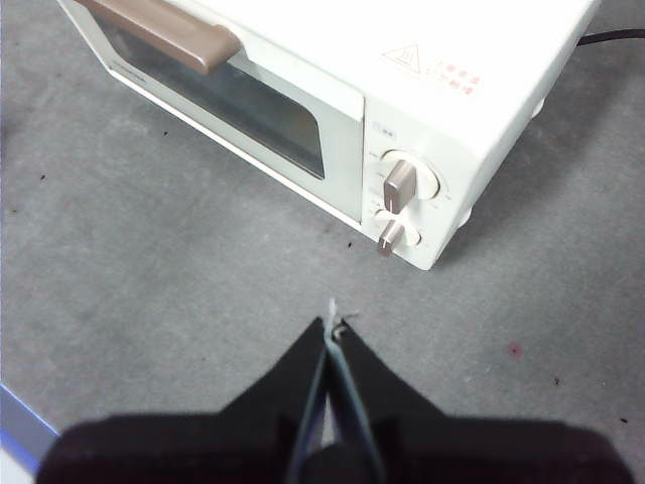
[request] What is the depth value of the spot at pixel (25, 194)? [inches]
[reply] 17.2
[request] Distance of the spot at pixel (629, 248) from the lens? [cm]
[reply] 39.2
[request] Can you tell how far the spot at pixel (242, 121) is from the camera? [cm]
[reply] 35.6
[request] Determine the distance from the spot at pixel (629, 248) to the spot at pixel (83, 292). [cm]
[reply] 47.4
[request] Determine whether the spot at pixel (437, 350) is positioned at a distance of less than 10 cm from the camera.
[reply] No
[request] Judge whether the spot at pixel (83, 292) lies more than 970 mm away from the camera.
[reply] No
